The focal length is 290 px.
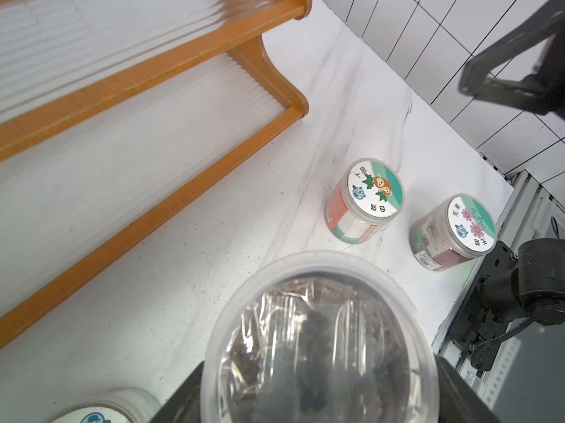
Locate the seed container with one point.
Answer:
(318, 359)

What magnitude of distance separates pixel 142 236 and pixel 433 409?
1.103 feet

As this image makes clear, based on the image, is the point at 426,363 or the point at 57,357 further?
the point at 57,357

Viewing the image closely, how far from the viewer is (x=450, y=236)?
341mm

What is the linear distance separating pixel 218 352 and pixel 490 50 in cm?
17.1

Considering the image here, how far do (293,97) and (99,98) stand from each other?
10.43 inches

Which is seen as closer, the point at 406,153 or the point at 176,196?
the point at 176,196

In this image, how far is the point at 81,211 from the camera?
0.348m

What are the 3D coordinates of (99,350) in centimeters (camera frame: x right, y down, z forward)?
(-17.4, 12.6, 30.6)

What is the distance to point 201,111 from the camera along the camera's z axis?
0.428 meters

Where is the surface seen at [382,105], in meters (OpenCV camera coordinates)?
(0.189, -0.186, 0.516)

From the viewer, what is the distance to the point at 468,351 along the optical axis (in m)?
0.371

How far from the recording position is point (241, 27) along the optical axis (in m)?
0.289

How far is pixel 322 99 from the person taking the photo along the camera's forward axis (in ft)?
1.608

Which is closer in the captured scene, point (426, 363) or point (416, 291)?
point (426, 363)

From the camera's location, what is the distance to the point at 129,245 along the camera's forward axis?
33.8 centimetres

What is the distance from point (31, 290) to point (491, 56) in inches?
16.33

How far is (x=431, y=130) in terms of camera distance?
52.1cm
